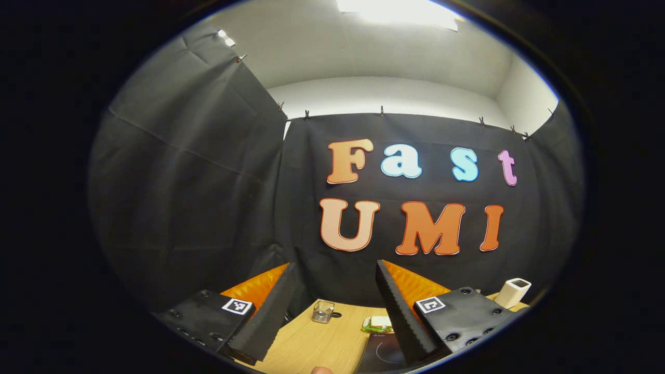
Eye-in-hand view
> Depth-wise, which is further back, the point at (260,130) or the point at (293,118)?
the point at (293,118)
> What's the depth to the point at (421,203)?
about 77.4 cm
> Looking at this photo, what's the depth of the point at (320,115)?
about 120.7 cm
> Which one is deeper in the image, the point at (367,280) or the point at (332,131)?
the point at (332,131)
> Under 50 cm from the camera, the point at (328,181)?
no
